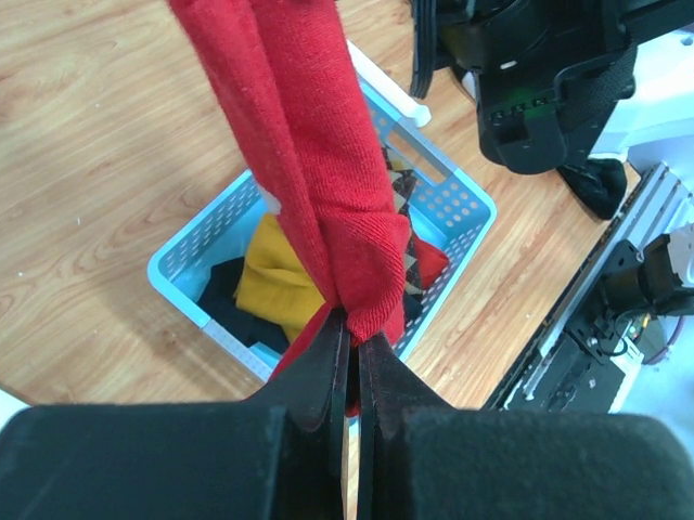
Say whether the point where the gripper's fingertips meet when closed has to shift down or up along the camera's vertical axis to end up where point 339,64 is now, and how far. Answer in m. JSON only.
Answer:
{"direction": "up", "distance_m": 0.063}

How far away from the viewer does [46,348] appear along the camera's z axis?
1.262 feet

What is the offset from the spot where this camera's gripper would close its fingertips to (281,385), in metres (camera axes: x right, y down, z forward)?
(-0.014, 0.003, -0.063)

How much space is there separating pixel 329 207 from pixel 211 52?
4.1 cm

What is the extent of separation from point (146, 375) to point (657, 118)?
0.412 m

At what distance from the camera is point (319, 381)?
8.8cm

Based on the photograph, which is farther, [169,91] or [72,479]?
[169,91]

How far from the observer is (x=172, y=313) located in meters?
0.429

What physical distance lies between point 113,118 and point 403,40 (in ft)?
1.302

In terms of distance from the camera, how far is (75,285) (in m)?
0.407

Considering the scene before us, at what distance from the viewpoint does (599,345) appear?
585 mm

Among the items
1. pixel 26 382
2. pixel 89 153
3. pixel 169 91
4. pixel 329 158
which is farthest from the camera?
pixel 169 91

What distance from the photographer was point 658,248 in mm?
527

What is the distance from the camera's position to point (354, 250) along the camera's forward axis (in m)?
0.117

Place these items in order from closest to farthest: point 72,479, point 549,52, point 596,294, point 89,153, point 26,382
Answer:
point 72,479 < point 549,52 < point 26,382 < point 89,153 < point 596,294

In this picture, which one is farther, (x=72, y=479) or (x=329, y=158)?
(x=329, y=158)

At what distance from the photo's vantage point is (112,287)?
16.42 inches

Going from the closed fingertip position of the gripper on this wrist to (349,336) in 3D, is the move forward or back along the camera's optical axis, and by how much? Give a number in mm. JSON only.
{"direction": "back", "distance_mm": 31}

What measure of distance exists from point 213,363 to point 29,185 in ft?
0.750

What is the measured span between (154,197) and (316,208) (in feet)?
1.280

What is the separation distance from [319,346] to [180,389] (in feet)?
1.127

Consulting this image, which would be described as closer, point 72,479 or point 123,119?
point 72,479

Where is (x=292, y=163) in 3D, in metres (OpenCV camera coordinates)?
(-0.012, -0.022, 0.105)

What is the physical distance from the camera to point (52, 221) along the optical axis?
417mm

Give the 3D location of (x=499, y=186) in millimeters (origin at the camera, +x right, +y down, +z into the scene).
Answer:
(205, -98, 626)

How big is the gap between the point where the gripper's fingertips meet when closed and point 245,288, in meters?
0.273

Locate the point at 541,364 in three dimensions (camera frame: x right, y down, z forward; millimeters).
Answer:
(234, 126, 555)
